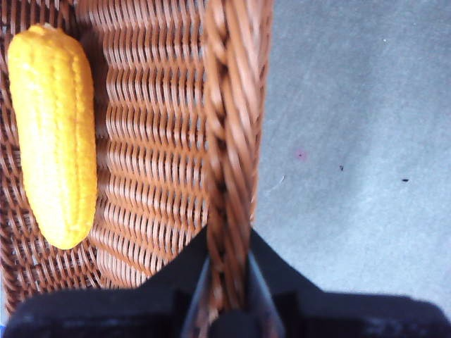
**Question:** Give the depth of the corn relative to the camera. I need it in inches. No need to be exact. Answer in JSON.
**Answer:** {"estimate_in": 7}

**Question:** Kindly provide the distance between the corn @ column 53, row 134 and the basket @ column 232, row 141. I need it in inches. No need to be exact. Answer in JSON.
**Answer:** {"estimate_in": 5}

**Question:** How long is the corn in actual size? I need it in inches. No need to be exact. Answer in JSON.
**Answer:** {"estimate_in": 5}

**Question:** What is the distance between the camera and the basket? I need it in inches. No need to be exact. Answer in JSON.
**Answer:** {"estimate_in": 4}

